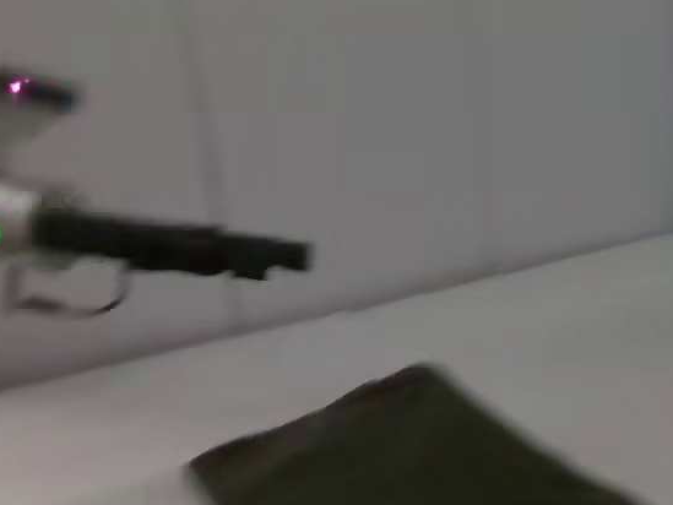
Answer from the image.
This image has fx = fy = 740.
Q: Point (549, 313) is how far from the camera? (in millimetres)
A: approximately 859 mm
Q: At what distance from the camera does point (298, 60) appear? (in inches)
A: approximately 34.4 in
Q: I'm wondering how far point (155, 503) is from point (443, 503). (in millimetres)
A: approximately 205 mm
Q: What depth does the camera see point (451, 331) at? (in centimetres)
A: approximately 82.7 cm
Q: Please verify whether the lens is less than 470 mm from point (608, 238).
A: no
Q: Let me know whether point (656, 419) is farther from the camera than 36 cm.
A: yes
